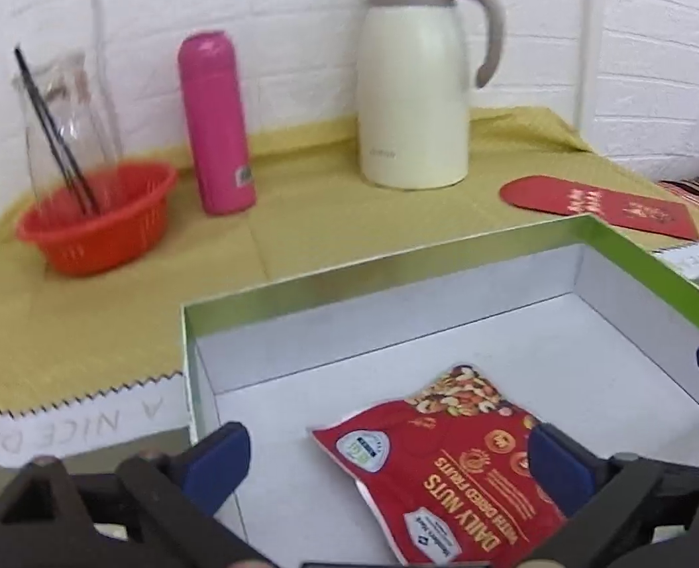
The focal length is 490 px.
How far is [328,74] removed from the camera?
571 millimetres

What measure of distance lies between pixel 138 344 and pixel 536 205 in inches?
15.94

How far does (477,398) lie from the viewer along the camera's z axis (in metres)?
0.258

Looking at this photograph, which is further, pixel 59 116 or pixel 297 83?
pixel 297 83

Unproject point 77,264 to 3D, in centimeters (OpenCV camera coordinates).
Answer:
(-26.2, -2.2, 42.3)

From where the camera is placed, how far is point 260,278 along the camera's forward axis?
409 millimetres

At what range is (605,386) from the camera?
0.885 feet

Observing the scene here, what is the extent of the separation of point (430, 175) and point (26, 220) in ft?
1.461

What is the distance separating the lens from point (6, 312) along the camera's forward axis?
397 millimetres

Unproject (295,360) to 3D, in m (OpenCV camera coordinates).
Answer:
(-0.033, 0.046, 0.297)

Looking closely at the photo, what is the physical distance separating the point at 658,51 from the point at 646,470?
2.844ft

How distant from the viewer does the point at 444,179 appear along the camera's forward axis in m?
0.551

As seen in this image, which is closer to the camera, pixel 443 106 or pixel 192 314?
pixel 192 314

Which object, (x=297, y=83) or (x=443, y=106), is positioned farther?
(x=297, y=83)

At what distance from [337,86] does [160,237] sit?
0.282 meters

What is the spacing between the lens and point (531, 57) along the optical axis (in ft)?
2.057

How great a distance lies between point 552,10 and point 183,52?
50.7 cm

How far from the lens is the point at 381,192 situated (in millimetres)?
549

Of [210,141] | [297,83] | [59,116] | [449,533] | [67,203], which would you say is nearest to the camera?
[449,533]

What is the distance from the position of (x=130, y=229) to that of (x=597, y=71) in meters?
0.692

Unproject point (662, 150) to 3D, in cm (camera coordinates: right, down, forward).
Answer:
(58.4, -26.3, 77.7)

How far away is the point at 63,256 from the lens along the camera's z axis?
414mm

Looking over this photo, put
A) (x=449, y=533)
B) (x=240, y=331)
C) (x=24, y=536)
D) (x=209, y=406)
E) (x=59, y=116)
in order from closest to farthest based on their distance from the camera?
(x=24, y=536), (x=449, y=533), (x=209, y=406), (x=240, y=331), (x=59, y=116)
